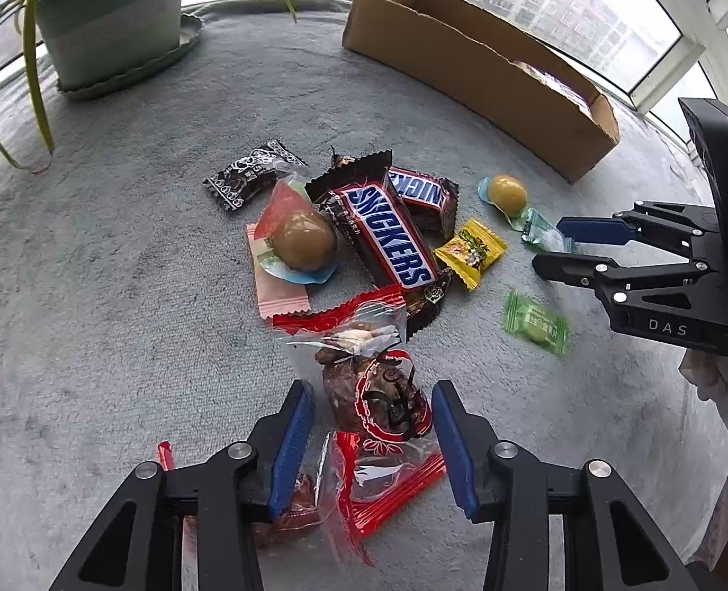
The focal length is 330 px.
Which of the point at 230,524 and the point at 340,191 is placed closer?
the point at 230,524

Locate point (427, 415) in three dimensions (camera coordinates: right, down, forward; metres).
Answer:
(0.022, 0.043, 0.110)

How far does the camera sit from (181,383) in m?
0.114

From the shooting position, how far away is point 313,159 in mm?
172

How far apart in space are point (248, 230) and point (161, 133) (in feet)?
0.341

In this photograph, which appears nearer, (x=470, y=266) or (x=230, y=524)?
(x=230, y=524)

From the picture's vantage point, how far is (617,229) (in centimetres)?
16.1

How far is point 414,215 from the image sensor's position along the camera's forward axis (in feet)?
0.521

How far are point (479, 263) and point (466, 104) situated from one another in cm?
16.5

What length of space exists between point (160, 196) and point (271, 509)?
15.6cm

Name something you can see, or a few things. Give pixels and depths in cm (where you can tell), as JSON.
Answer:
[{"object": "brown ball candy", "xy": [302, 241], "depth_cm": 13.1}, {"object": "potted spider plant", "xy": [110, 21]}, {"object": "pink sachet", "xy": [279, 281], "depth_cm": 13.8}, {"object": "black sachet", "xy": [252, 173], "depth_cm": 14.8}]

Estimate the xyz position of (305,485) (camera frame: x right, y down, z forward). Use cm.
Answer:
(-2.1, 6.8, 10.2)

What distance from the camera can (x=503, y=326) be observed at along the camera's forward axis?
159 millimetres

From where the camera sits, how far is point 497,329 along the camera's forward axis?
0.158 meters

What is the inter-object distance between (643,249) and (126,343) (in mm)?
413

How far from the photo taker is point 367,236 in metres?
0.131

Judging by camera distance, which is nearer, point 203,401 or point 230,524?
point 230,524

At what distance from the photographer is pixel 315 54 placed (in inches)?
8.74
